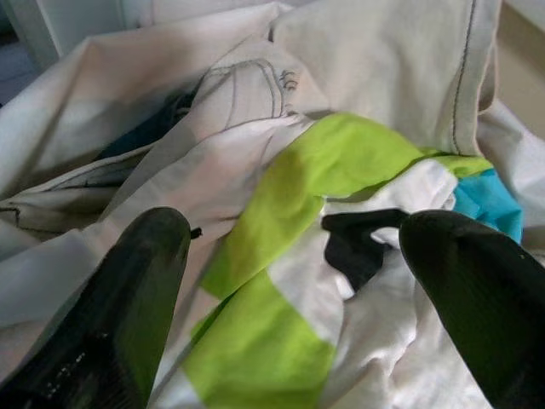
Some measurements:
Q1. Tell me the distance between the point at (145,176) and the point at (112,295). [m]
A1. 0.099 m

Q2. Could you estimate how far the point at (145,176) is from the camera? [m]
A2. 0.152 m

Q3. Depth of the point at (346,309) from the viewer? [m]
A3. 0.167 m

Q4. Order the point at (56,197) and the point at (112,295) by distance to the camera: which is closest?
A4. the point at (112,295)

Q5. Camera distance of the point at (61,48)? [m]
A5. 0.210 m

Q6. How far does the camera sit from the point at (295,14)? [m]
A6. 0.183 m

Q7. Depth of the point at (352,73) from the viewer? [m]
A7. 0.192 m

